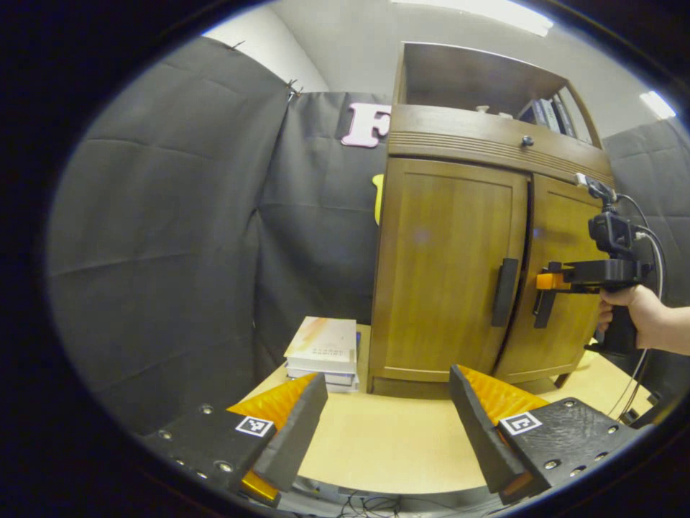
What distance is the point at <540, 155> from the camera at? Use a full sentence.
In camera coordinates, the point at <540, 155> has a depth of 4.5 in.
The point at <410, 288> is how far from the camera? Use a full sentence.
Measured from the camera, the point at <410, 288> is 6.5 in away.
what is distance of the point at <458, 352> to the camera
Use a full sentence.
From the viewpoint of this photo, the point at <458, 352> is 6.4 in away.
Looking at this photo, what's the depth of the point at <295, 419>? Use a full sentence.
The point at <295, 419> lies at roughly 3.0 in from the camera.
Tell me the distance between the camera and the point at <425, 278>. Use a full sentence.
The depth at the point at <425, 278> is 6.3 in.
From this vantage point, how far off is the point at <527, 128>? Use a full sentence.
The estimated depth of the point at <527, 128> from the camera is 4.6 in.
